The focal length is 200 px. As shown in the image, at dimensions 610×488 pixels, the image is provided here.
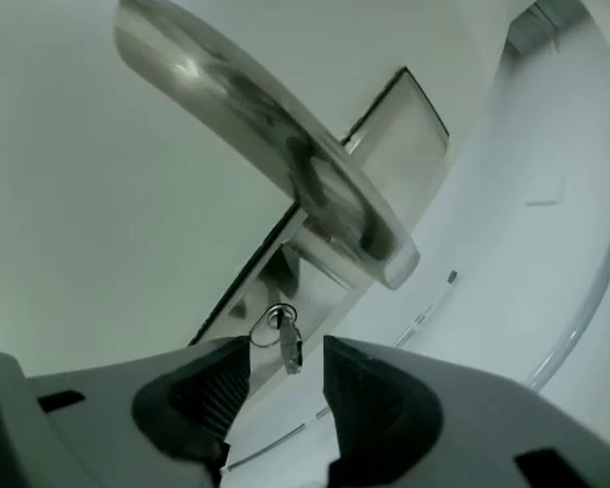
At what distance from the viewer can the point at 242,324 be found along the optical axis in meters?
0.128

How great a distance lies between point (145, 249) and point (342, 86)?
0.163 m

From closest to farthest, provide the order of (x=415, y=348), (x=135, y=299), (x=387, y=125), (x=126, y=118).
(x=126, y=118) → (x=135, y=299) → (x=387, y=125) → (x=415, y=348)

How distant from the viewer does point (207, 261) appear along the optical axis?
11.4cm

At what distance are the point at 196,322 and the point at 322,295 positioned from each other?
0.091m

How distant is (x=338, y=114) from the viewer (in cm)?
11.6

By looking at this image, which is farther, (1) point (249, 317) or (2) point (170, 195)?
(1) point (249, 317)

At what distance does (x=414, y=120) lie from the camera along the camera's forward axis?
0.132 m

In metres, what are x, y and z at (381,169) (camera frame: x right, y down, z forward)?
(0.054, -0.052, 0.133)

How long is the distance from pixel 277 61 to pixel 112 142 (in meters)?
0.108

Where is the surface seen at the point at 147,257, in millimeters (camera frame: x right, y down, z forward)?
(-95, 9, 101)

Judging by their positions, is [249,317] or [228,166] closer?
[228,166]

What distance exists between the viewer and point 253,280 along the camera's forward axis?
0.124 meters

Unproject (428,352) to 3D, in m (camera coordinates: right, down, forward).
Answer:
(0.310, 0.265, 0.424)

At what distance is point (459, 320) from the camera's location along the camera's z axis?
41.5 cm

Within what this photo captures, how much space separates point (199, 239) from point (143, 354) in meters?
0.108

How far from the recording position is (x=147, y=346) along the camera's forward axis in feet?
0.375

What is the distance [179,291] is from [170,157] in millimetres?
82

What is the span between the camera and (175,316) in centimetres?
11.6

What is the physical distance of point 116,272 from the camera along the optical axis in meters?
0.095

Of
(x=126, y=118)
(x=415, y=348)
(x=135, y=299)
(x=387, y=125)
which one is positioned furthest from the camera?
(x=415, y=348)

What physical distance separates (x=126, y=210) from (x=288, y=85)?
12.1cm
